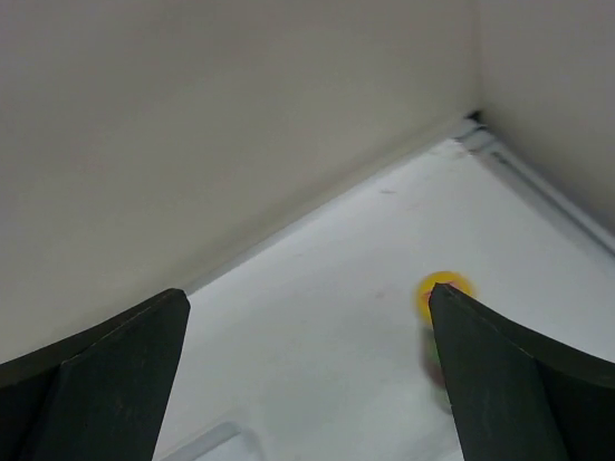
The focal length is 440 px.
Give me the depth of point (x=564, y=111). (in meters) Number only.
0.442
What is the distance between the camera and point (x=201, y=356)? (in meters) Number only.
0.504
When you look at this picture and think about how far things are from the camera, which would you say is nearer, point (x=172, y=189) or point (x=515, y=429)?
point (x=515, y=429)
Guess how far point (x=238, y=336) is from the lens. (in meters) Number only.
0.503
